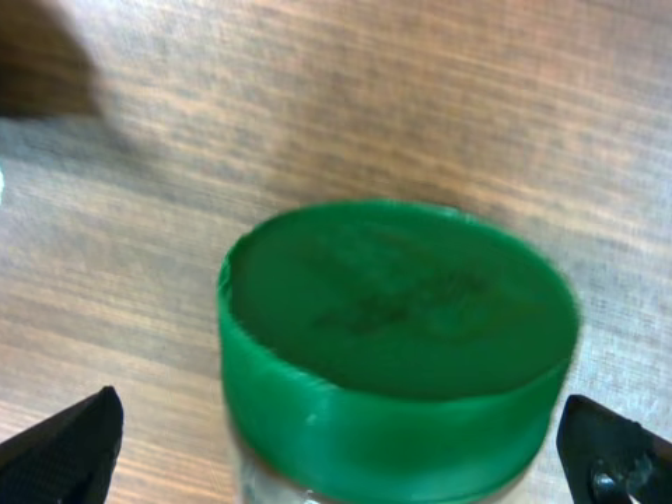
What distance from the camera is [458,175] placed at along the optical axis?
4.32 inches

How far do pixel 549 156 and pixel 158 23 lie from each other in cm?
9.4

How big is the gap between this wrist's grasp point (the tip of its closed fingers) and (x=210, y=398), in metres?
0.08

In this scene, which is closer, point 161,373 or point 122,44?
point 122,44

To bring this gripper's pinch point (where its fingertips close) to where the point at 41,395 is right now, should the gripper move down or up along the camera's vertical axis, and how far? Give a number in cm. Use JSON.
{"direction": "down", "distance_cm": 2.1}

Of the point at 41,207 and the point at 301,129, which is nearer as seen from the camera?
the point at 301,129

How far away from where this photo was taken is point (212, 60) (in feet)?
0.34

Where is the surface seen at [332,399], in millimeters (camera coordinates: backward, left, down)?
(-87, 1, 28)

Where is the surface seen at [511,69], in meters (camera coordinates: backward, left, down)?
(-0.097, -0.038, -0.039)

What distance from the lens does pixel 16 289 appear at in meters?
0.15

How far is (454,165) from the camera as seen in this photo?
109 millimetres

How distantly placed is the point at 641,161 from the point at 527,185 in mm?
25

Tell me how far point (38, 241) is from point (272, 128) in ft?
0.28

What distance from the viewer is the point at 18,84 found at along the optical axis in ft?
0.37

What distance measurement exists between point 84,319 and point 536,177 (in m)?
0.14

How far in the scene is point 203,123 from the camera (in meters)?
0.11

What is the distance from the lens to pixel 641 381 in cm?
13.3

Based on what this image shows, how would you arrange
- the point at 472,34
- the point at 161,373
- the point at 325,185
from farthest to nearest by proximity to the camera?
the point at 161,373, the point at 325,185, the point at 472,34

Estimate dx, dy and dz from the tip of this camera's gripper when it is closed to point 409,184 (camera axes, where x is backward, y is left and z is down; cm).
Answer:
(-1.8, -1.8, -5.1)

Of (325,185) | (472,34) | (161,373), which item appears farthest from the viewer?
(161,373)

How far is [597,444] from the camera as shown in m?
0.08

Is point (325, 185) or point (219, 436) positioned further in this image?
point (219, 436)

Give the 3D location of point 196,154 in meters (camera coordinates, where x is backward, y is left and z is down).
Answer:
(-0.117, 0.036, -0.025)

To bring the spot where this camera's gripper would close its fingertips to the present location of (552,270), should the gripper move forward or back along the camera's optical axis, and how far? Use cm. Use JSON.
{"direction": "forward", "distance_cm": 2.1}

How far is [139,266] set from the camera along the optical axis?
0.14 m

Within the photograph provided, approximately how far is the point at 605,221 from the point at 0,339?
198 mm
